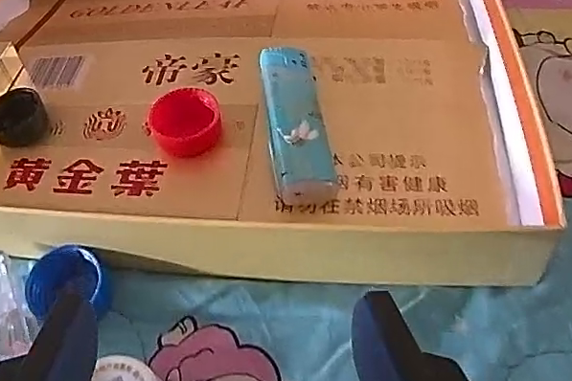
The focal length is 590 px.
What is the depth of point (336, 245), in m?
0.18
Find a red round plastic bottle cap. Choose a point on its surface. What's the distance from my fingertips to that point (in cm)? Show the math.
Where the fingertips would meet: pixel (235, 315), depth ≈ 12.9 cm
Red round plastic bottle cap: pixel (184, 121), depth ≈ 25.9 cm
Ahead = object depth − fingertip depth = 25.9 − 12.9 = 13.0 cm
Right of the fingertips ≈ -2.1 cm
Down from the fingertips ≈ -5.1 cm
Distance = √(ahead² + right² + down²) = √(13.0² + (-2.1)² + (-5.1)²) = 14.1 cm
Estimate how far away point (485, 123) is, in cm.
23.8
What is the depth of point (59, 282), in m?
0.21
